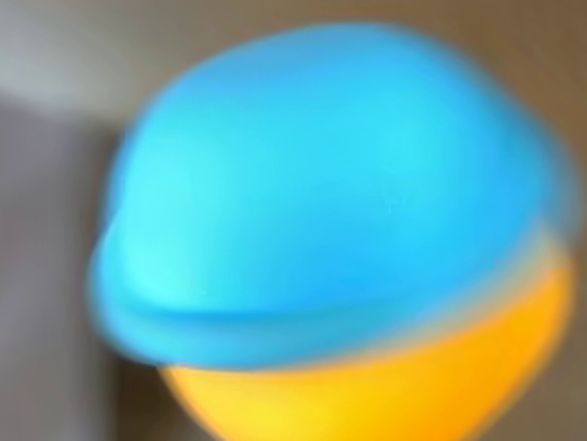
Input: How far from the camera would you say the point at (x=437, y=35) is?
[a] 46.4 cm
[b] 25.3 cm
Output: b
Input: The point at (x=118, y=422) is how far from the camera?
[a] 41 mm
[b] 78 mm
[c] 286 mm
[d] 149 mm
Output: c
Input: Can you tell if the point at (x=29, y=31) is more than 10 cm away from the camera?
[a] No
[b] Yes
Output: b
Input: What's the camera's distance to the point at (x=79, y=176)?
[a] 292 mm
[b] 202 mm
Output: a
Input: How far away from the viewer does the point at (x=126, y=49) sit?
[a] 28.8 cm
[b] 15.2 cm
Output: a
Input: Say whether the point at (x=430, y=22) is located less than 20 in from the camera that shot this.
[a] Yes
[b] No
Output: a
